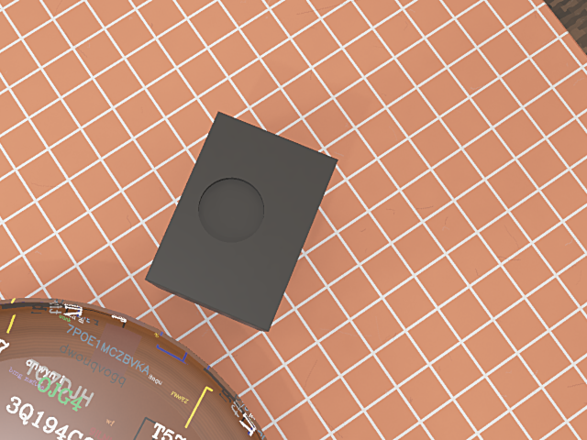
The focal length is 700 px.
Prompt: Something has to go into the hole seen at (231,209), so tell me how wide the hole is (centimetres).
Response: 2.4 cm

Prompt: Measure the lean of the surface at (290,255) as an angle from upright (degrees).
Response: 90 deg

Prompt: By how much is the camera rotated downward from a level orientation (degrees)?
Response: 80 deg

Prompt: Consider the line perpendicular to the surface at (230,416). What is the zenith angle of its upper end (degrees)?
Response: 38 deg

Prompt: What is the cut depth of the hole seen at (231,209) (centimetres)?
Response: 0.3 cm

